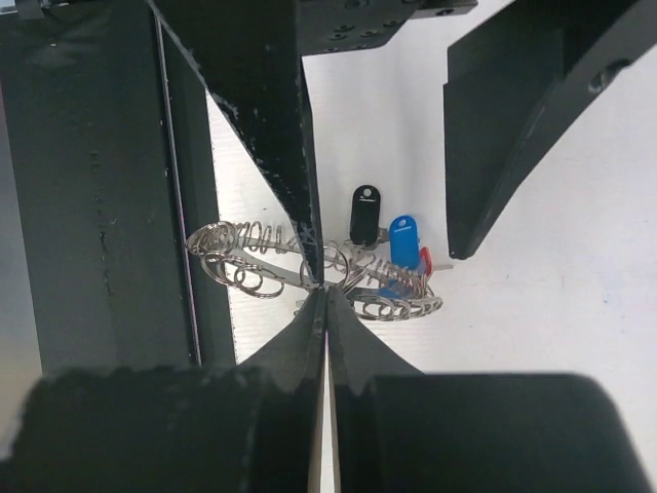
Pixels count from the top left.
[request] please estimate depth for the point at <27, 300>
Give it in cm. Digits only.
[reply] 33.4
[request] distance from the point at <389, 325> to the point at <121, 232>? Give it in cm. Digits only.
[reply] 23.1
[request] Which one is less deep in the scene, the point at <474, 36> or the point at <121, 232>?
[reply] point at <474, 36>
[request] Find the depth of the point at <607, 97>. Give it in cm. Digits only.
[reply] 30.0
